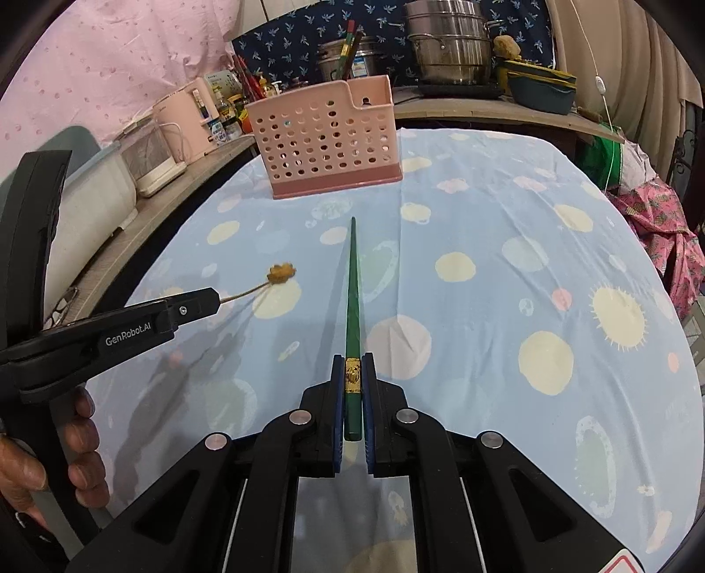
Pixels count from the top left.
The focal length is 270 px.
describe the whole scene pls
A table covered in a light blue cloth with pale spots has a pink perforated basket on it, and black gripper jaws in the foreground hold a thin green stick. At left, a hand grips a second black device holding a thin gold piece with a flower-like end. Behind are counters with stacked metal pots, bottles and containers, plus pink and dark blue patterned coverings.

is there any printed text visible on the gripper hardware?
Yes, there is.

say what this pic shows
A wrist-style camera view of black gripper jaws holding a slim green chopstick-like stick above a light blue patterned tablecloth, with a pink holey basket and kitchen items behind.

What's the difference between how far the point at (213, 114) is and how far the point at (130, 214) is from the camera, in cm? Digits only.
16.1

How far off is the pink perforated holder at pixel (328, 137) from whoever took this picture, in cm? Digits only.
29.4

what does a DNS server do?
Translates domain names into IP addresses.

Relative to the camera, is the point at (398, 196) nearer than the point at (163, 368)? (Y/N)
N

Is the point at (358, 106) nearer the camera than the point at (146, 429), or is it the reverse?
point at (146, 429)

